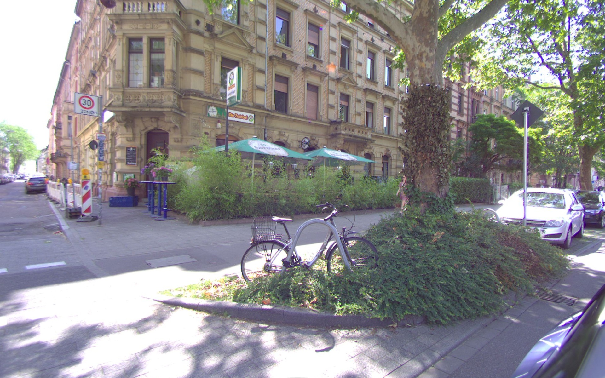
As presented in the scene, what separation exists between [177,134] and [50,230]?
22.0 feet

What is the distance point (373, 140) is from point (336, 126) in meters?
3.25

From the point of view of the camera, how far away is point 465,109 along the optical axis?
35.0m

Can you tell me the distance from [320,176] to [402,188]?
6247mm

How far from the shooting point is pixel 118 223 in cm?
934

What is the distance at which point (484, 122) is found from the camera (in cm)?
2475

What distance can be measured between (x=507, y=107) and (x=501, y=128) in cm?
2433

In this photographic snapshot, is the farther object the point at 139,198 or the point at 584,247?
the point at 139,198

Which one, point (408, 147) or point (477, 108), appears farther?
point (477, 108)

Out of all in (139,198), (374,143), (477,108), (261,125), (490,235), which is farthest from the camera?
(477,108)

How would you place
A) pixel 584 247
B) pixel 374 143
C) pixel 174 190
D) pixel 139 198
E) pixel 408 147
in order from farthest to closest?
pixel 374 143, pixel 139 198, pixel 174 190, pixel 584 247, pixel 408 147

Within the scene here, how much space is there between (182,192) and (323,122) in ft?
40.2

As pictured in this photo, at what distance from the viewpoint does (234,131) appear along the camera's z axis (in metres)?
16.3

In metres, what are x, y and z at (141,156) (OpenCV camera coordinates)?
(-7.52, -1.34, 15.00)

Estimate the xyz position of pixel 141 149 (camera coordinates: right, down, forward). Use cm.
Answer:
(-752, -165, 1499)

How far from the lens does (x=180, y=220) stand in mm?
9890

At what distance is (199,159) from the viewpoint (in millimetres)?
9681

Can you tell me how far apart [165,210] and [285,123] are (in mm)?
9981

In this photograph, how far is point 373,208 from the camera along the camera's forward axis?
1462cm

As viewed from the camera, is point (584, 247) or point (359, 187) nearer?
point (584, 247)

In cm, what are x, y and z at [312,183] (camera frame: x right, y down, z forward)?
(48, -8, 1094)

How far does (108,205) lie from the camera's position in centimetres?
1423

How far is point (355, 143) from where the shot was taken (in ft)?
74.3
